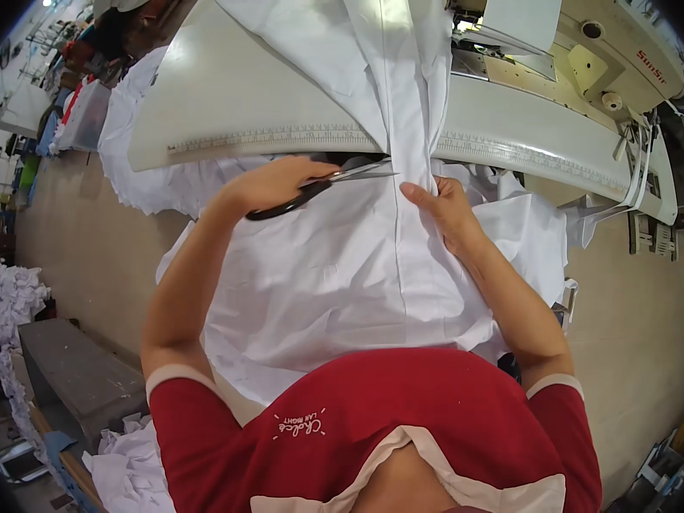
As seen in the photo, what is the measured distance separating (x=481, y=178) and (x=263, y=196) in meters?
0.379

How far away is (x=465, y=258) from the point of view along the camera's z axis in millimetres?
300

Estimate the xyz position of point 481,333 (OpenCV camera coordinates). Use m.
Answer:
(0.169, 0.092, 0.279)

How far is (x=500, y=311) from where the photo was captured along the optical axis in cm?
29.1

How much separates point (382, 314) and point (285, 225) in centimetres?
19.8

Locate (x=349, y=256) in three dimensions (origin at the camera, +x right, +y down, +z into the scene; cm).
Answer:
(1.0, 0.0, 35.0)

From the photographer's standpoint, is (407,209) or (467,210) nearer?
(467,210)

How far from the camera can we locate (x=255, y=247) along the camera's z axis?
39.8cm

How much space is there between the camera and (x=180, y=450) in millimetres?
144

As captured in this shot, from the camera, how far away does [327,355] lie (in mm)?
305

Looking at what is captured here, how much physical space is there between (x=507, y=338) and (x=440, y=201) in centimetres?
20.3

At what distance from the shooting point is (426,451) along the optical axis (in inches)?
6.10

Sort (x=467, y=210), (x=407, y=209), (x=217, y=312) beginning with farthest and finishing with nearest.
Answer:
(x=217, y=312) > (x=407, y=209) > (x=467, y=210)

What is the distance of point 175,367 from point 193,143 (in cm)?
32.0

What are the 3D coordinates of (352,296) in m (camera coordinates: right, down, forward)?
(0.014, 0.055, 0.365)

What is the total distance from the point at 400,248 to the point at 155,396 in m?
0.352

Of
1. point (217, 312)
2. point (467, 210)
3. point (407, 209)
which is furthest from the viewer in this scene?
point (217, 312)

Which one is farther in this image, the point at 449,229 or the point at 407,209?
the point at 407,209

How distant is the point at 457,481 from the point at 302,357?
0.794 feet

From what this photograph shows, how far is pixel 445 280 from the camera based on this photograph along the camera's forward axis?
1.112 feet

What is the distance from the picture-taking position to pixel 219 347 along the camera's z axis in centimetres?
53.2

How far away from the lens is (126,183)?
28.30 inches
